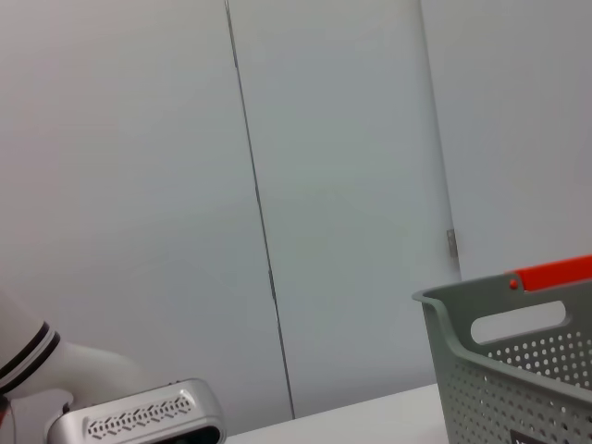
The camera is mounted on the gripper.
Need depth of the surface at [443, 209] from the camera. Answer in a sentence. Measured from the camera, the surface at [443, 209] is 90.6 centimeters away.
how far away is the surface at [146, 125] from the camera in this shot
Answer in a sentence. The depth of the surface at [146, 125] is 85.8 centimeters.
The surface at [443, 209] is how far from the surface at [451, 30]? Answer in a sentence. The surface at [443, 209] lies at a distance from the surface at [451, 30] of about 27.2 centimeters.
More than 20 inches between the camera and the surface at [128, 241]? Yes.
